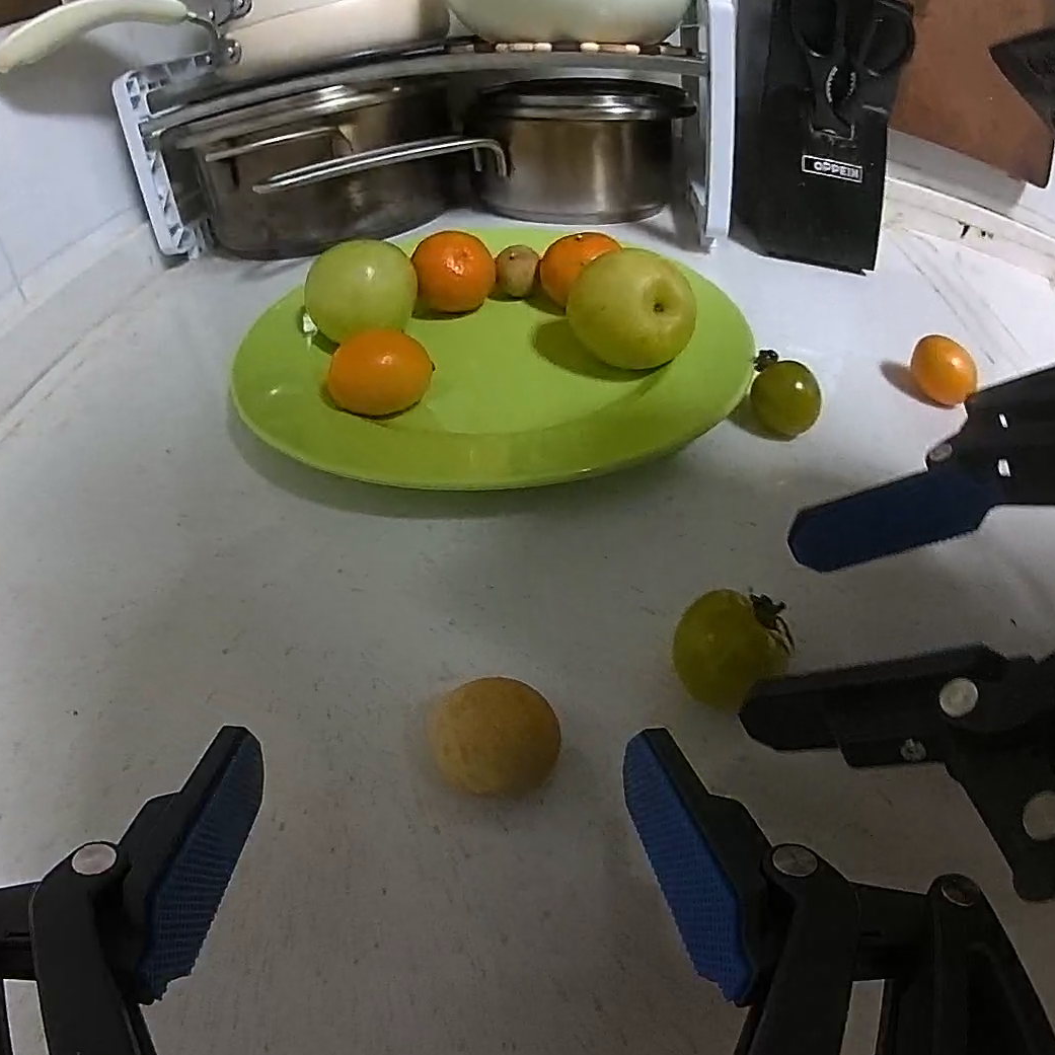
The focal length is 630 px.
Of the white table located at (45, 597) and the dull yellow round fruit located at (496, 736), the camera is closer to the dull yellow round fruit.
